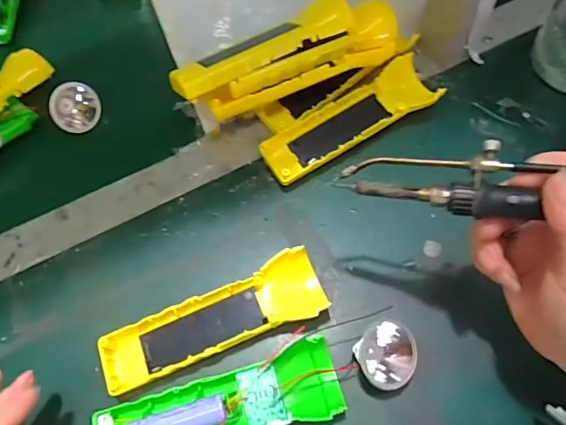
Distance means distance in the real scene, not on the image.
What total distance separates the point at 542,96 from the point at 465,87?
0.07m

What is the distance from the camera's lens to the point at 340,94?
417mm

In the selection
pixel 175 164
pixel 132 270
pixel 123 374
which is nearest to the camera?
pixel 123 374

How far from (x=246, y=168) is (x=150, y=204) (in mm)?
88

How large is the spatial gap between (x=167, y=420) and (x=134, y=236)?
152 millimetres

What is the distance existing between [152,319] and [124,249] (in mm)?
72

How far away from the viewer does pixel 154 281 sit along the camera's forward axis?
0.37 metres

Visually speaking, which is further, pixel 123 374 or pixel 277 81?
pixel 277 81

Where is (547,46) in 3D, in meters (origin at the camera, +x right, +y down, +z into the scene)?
(0.234, -0.147, 0.412)

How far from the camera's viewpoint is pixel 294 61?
39.5 centimetres

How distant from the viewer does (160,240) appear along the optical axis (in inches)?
15.15

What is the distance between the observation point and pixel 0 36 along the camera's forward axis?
0.48m

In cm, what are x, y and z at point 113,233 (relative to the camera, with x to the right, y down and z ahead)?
(-14.1, 1.7, 38.8)

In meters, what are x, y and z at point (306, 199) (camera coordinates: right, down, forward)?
(0.020, -0.011, 0.395)

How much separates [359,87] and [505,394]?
0.27 meters

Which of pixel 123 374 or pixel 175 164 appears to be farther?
pixel 175 164

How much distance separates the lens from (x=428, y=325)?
13.52 inches

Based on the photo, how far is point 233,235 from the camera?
38.5cm

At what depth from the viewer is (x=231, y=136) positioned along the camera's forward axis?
423 millimetres

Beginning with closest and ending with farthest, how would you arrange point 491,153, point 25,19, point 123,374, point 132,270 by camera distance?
1. point 491,153
2. point 123,374
3. point 132,270
4. point 25,19

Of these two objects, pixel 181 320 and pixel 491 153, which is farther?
pixel 181 320

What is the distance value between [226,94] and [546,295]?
275 mm

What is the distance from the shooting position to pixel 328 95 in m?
0.42
